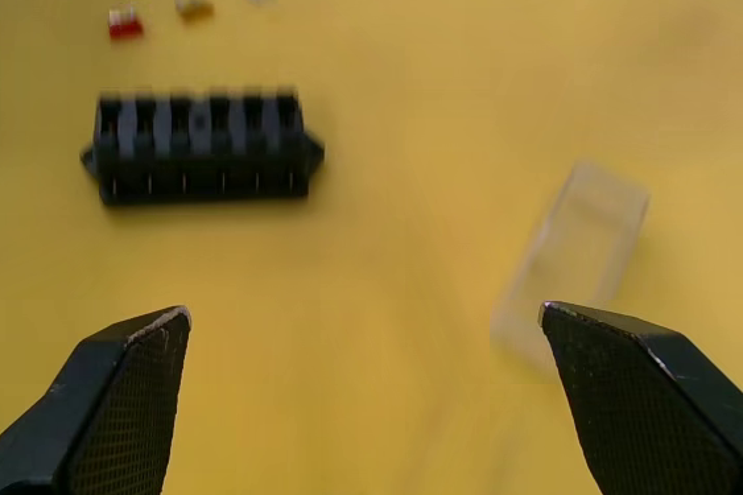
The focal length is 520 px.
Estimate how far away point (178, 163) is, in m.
0.209
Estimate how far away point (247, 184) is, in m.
0.223
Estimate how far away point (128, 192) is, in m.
0.220
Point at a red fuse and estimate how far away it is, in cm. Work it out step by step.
Pixel: (126, 24)
Opposite edges: (108, 25), (139, 20)
Span in the image = sqrt((139 - 108)**2 + (25 - 20)**2) = 31 px
Actual span ~ 1.7 cm
Depth = focal length * actual span / span in the image = 520 * 1.7 / 31 = 28.5 cm
